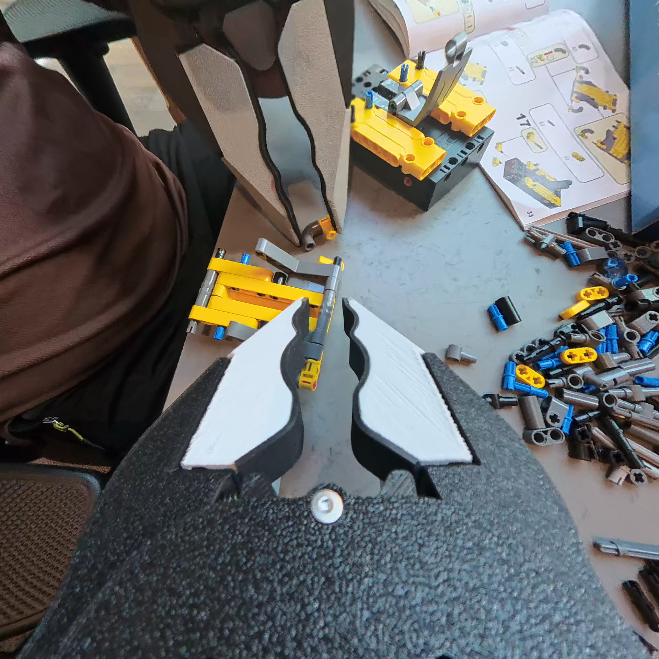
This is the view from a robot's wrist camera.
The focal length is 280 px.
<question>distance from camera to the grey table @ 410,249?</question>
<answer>about 18.3 centimeters</answer>
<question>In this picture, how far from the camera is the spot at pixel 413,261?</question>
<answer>about 18.0 centimeters</answer>
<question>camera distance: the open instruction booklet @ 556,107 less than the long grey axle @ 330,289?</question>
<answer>nope</answer>
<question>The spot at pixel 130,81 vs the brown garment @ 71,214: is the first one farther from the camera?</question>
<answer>yep</answer>
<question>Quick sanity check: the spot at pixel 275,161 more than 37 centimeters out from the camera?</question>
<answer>nope</answer>
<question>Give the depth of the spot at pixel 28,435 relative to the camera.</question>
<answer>about 27.0 centimeters</answer>
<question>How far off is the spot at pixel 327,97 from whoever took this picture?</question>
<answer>about 13.6 centimeters</answer>
